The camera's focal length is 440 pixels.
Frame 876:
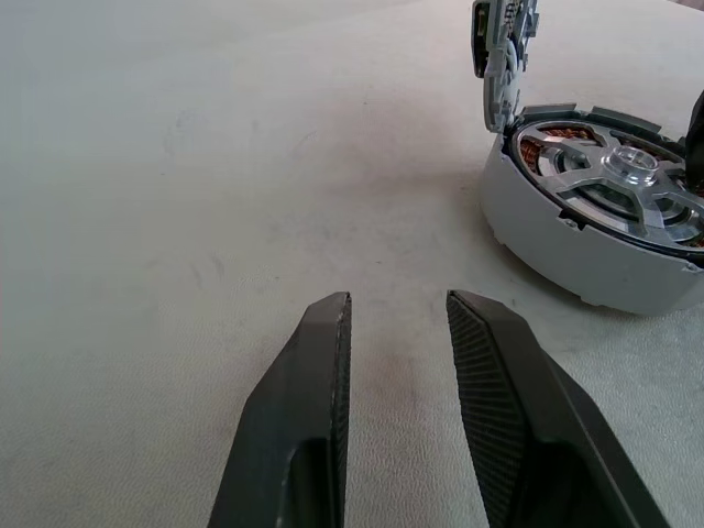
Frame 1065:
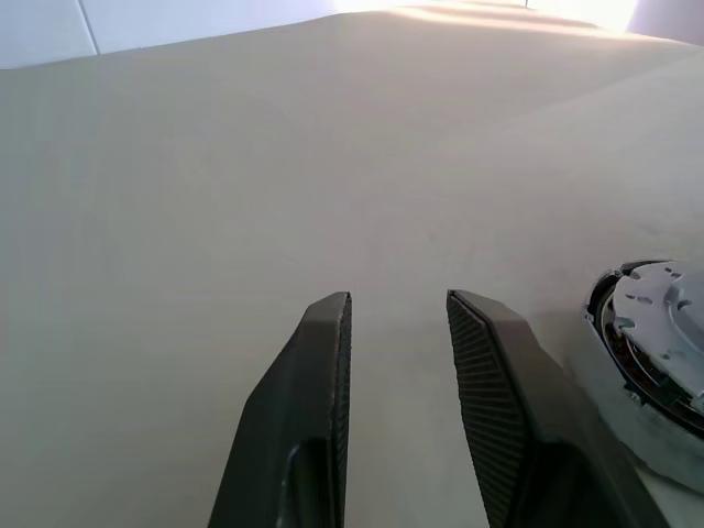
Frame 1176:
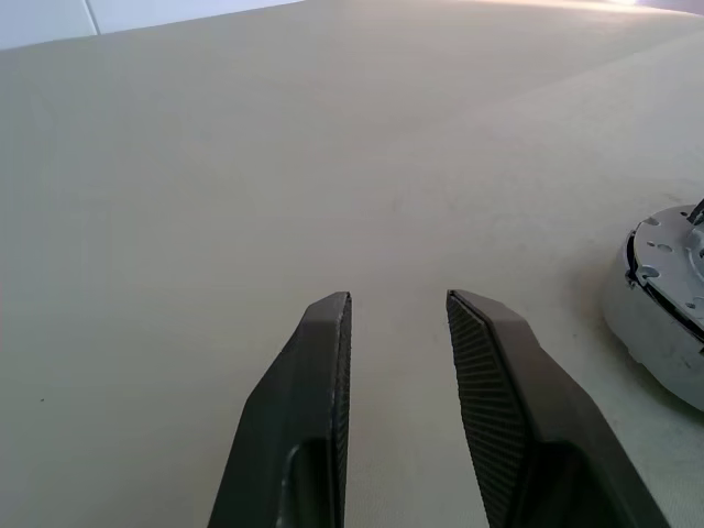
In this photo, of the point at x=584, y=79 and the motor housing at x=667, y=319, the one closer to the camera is the motor housing at x=667, y=319.
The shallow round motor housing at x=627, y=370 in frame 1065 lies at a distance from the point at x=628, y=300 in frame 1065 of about 32 mm.
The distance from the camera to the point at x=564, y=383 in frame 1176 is 65 mm.
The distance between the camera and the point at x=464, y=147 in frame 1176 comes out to 275 mm.
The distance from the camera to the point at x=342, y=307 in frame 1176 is 86 mm.
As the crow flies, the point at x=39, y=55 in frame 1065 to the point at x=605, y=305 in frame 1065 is 561 mm.
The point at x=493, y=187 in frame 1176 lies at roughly 241 mm from the camera.
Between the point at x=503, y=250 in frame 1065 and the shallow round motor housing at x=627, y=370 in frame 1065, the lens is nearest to the shallow round motor housing at x=627, y=370 in frame 1065.
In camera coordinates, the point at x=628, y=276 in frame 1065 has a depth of 175 mm.
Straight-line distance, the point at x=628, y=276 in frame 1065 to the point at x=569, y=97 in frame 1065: 289 mm.
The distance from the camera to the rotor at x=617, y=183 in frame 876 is 143 mm.
